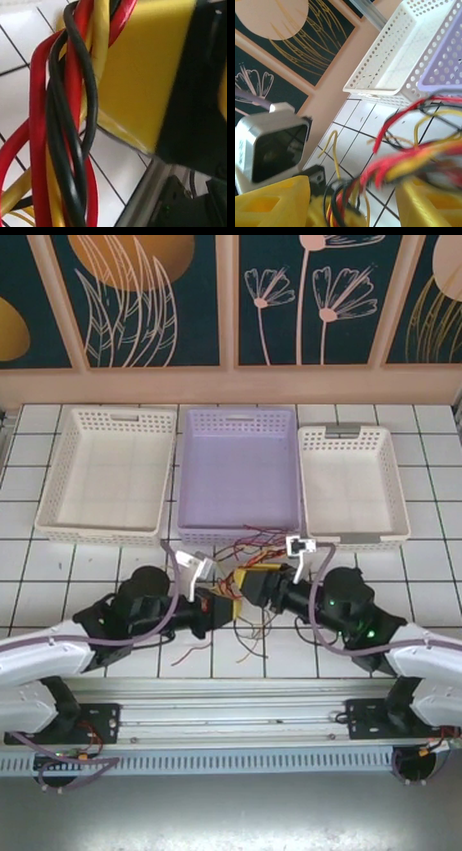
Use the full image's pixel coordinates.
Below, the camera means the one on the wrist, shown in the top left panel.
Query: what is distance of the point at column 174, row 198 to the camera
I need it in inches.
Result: 18in
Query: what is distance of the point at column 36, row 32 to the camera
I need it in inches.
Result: 16in
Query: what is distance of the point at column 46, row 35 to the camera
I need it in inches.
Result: 17in
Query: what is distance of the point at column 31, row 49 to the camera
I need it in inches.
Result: 15in
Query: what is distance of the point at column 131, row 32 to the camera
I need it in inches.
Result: 4in
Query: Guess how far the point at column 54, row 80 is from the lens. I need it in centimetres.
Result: 7cm
